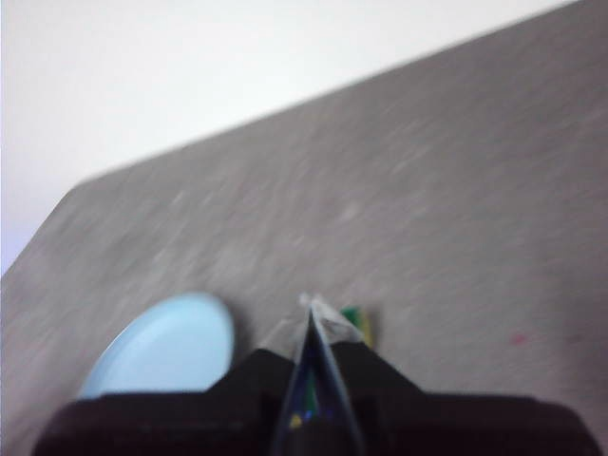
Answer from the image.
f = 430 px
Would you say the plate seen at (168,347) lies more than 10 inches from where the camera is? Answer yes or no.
yes
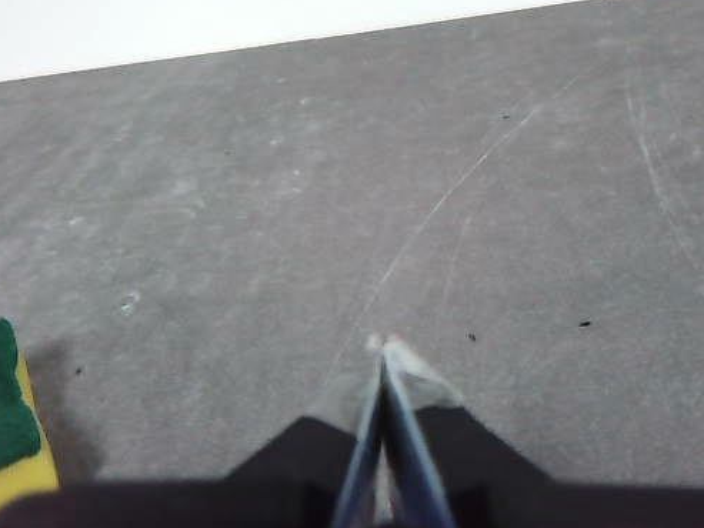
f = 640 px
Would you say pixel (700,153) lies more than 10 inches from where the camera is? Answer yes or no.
yes
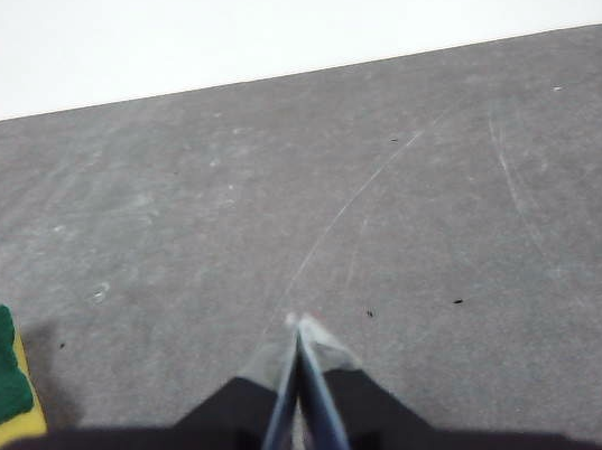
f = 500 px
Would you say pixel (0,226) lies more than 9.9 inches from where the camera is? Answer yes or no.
yes
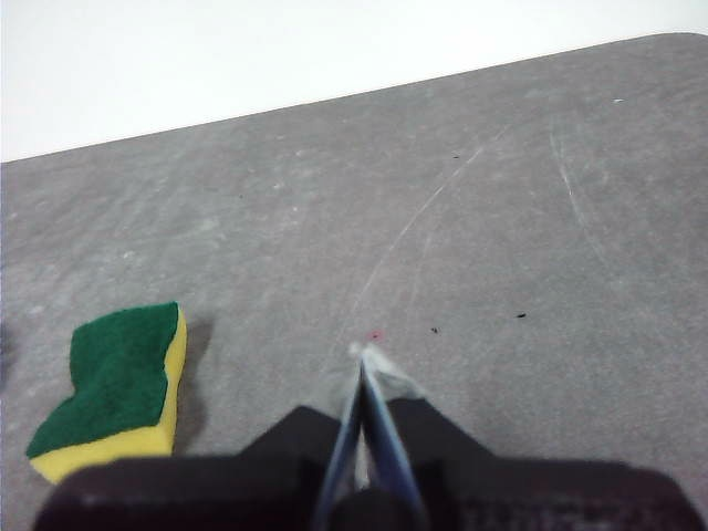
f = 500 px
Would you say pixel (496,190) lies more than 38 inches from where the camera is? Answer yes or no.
no
